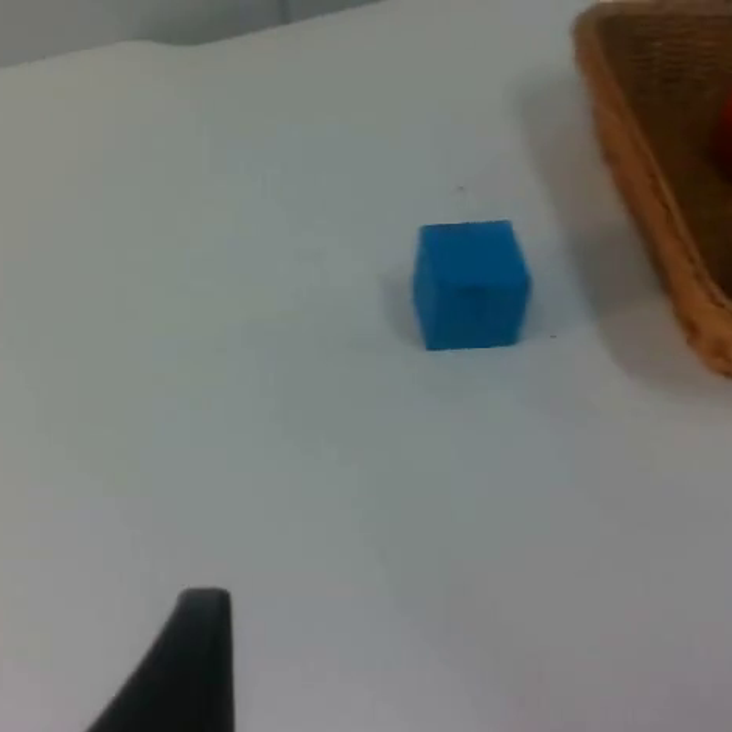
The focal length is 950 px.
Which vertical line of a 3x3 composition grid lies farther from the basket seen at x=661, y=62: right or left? left
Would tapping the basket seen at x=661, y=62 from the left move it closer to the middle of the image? no
